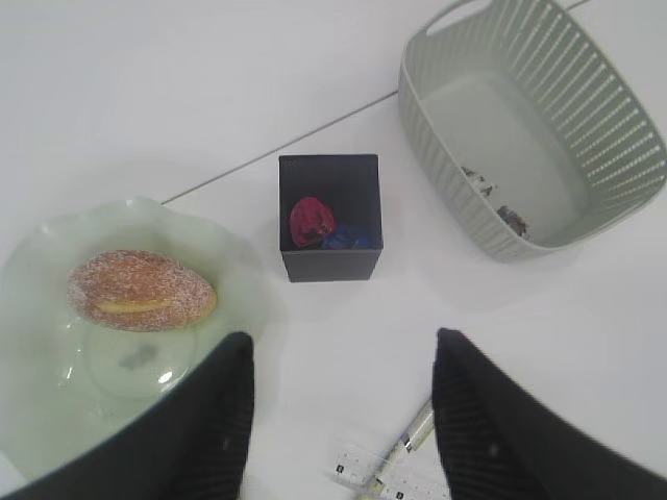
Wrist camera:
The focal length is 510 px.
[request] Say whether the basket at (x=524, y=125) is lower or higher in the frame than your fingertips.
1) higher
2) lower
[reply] 1
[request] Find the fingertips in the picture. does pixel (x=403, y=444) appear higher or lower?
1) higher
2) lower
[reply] 2
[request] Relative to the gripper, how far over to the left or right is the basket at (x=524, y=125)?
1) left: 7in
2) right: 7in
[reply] 2
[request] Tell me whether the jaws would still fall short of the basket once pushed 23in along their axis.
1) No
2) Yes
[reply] 1
